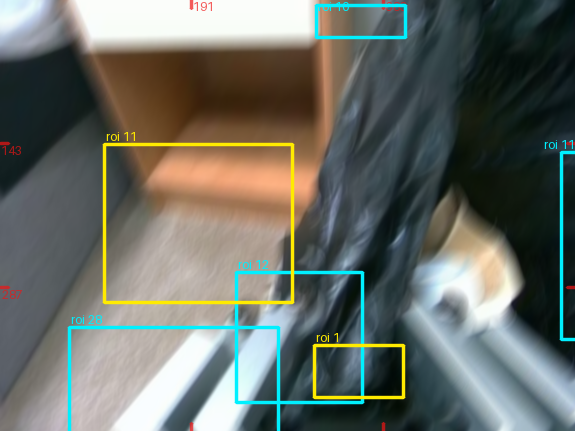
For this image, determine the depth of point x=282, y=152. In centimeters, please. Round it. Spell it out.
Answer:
sixty-one centimetres
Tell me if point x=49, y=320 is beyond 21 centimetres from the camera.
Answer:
yep
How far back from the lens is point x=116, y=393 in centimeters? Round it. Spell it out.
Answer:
forty-three centimetres
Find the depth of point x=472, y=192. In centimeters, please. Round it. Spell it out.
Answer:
twenty-five centimetres
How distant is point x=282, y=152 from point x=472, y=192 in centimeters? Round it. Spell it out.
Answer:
forty centimetres
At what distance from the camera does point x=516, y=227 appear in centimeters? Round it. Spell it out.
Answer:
twenty-five centimetres
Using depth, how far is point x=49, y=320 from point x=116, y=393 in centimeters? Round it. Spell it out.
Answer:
nineteen centimetres
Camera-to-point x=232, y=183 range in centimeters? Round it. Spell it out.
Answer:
fifty-seven centimetres
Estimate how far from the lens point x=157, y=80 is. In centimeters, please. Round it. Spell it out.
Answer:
sixty centimetres
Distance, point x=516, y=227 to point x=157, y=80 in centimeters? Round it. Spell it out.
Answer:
sixty-three centimetres
